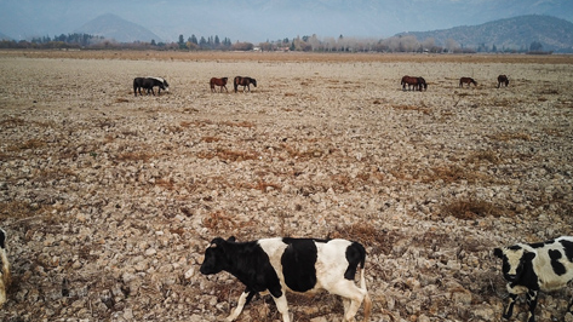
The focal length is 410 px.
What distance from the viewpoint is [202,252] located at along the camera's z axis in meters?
7.63

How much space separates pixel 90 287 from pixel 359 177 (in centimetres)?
768

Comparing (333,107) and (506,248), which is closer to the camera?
(506,248)

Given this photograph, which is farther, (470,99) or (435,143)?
(470,99)

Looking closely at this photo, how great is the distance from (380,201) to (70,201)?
24.4ft

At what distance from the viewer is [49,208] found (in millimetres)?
9122

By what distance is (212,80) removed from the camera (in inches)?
1262

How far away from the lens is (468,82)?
1478 inches

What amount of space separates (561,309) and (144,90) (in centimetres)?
3137

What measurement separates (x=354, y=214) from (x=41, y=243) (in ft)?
21.0

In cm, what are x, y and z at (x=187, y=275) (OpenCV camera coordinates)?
(-167, 192, 684)

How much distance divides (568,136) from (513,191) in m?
8.50

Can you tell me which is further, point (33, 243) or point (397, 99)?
point (397, 99)

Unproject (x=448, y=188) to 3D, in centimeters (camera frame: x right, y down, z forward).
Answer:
(424, 72, 1112)

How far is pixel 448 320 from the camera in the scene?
19.5ft

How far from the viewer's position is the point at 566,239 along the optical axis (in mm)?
6033

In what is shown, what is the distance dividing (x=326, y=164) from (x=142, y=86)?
20632 mm

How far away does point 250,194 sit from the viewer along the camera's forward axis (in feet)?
34.1

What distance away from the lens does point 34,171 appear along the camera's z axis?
37.9 feet

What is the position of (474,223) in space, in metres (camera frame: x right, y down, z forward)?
(3.97, 1.33, 9.02)

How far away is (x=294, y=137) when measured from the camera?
16393mm

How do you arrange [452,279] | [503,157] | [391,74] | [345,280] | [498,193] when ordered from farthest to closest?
[391,74], [503,157], [498,193], [452,279], [345,280]

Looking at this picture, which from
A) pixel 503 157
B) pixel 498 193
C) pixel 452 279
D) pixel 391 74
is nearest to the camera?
pixel 452 279
